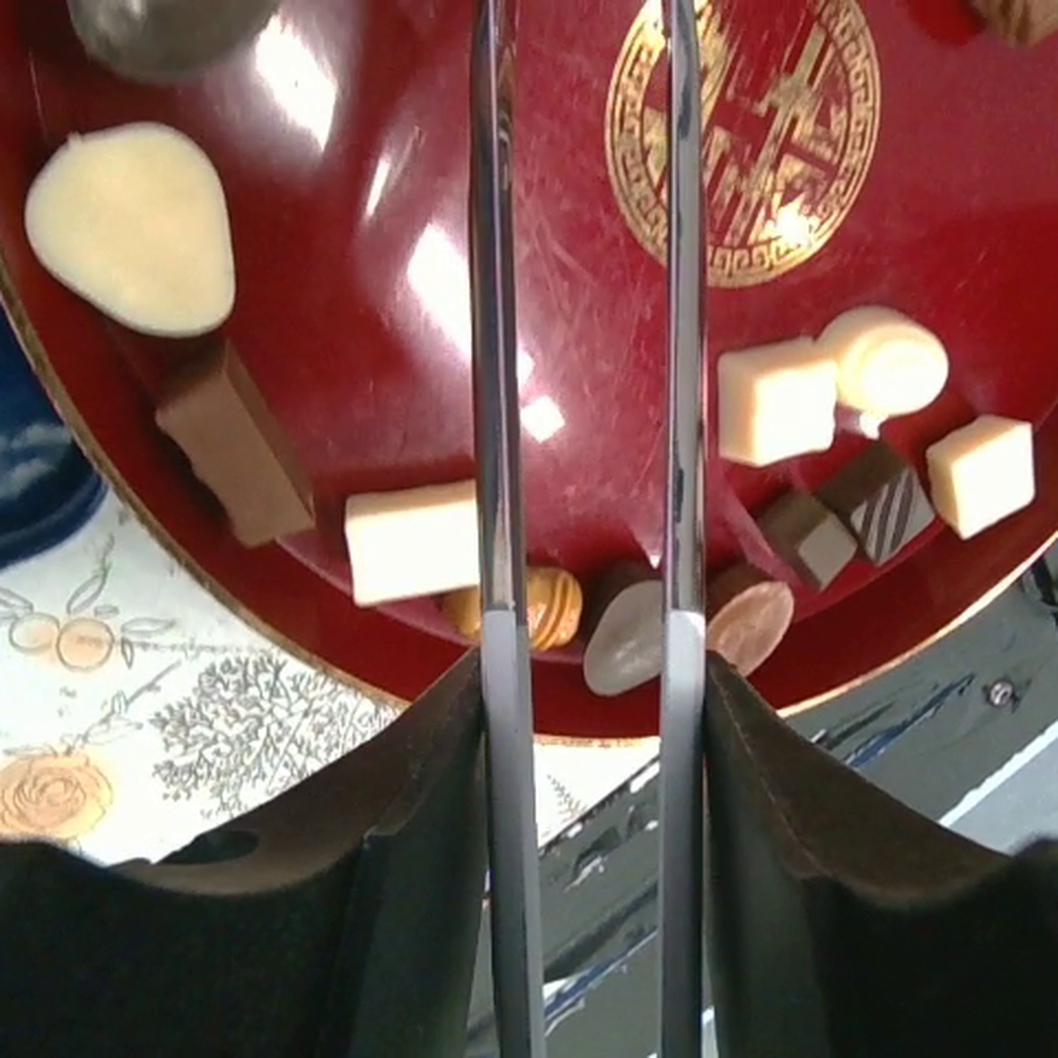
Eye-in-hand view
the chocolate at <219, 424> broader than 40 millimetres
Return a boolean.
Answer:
False
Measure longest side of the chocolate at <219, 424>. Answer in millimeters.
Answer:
36
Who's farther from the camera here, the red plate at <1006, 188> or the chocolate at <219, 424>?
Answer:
red plate
